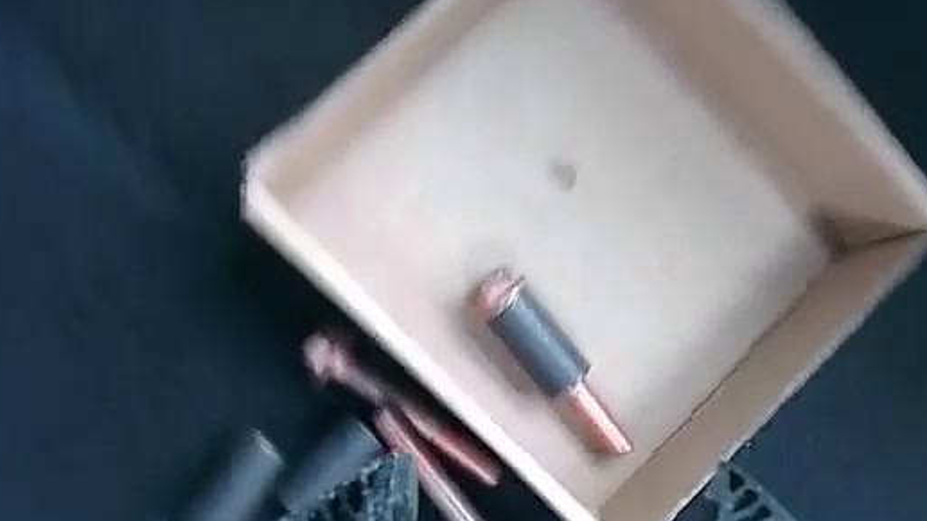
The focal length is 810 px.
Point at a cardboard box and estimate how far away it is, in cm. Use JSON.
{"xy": [602, 115], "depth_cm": 27.6}
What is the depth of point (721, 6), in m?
0.249
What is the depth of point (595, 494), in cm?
27.7
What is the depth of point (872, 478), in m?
0.301
